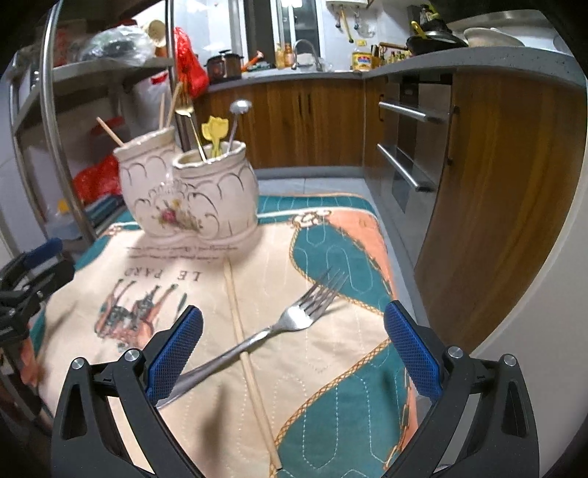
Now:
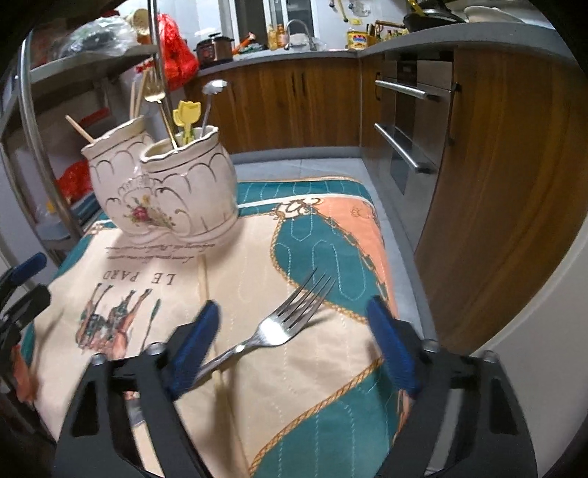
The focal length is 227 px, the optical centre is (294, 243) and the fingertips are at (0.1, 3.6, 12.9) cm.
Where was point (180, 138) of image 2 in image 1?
[209, 151]
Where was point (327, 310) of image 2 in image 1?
[341, 301]
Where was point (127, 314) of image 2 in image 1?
[152, 306]
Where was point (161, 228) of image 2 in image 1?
[186, 231]
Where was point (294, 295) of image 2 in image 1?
[312, 289]
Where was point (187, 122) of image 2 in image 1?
[215, 136]
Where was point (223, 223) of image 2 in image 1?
[245, 229]
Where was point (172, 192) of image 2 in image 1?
[204, 198]
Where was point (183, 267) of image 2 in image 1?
[209, 266]
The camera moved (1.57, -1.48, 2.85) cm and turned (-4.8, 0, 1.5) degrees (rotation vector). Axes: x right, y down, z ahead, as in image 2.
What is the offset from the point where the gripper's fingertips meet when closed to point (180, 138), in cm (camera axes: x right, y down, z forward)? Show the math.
Match in image 1: (209, 151)
Lens distortion: too large to triangulate
Depth by eye: about 19.5 cm
Right of the camera: about -11.8 cm
Down from the camera: about -10.8 cm
Offset = (right, down, depth) - fingertips = (-11.8, -10.8, 19.5) - (0.1, 3.6, 12.9) = (-11.9, -14.4, 6.6) cm
Between the fingers? no
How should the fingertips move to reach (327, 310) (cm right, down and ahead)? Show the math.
Match in image 1: (341, 301)
Lens distortion: small
Corrected for the turn = (341, 301) rotated by (4.8, 0, -1.5) degrees = (341, 280)
Parallax in y = 280 - 310 = -30 px
Pixels from centre = 280 - 243 = 37 px
Depth = (focal length * move down - pixels from centre * move ahead) / parallax = (227 * (-1.48) - 37 * 2.85) / (-30) = (-335.96 - 105.45) / (-30) = -441.41 / (-30) = 14.7 cm
Right of the camera: about 2.2 cm
Down from the camera: about 4.5 cm
Offset = (right, down, depth) - fingertips = (2.2, 4.5, 14.7) - (0.1, 3.6, 12.9) = (2.1, 0.9, 1.8) cm
Between the fingers? maybe
